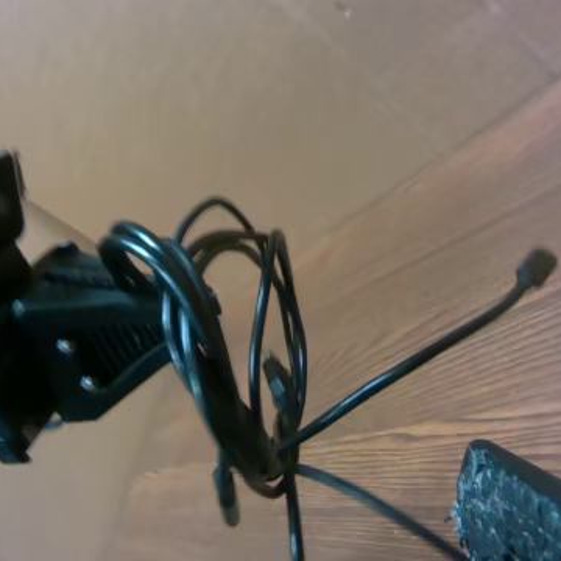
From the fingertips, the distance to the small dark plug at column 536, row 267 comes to 16.8 in.
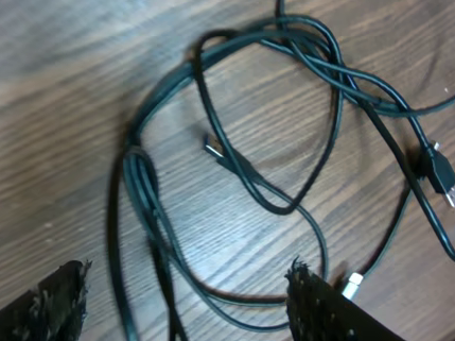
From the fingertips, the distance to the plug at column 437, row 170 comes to 8.7 in.
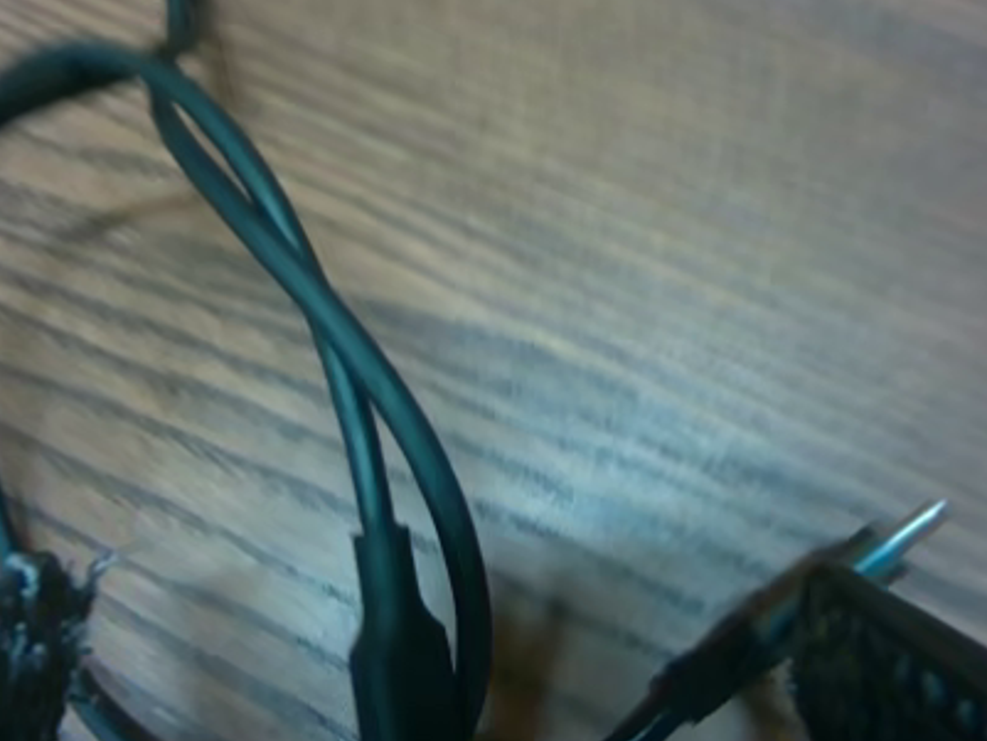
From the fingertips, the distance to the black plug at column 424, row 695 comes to 0.6 in.
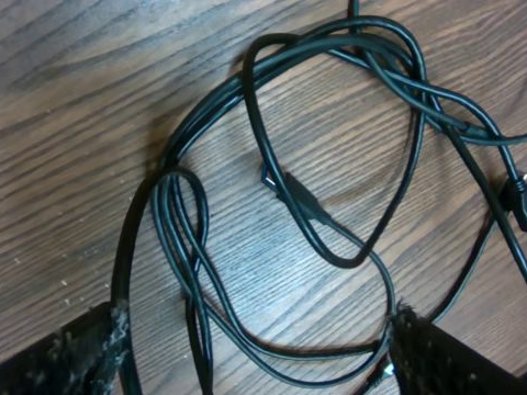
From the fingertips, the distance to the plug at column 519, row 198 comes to 8.0 in.
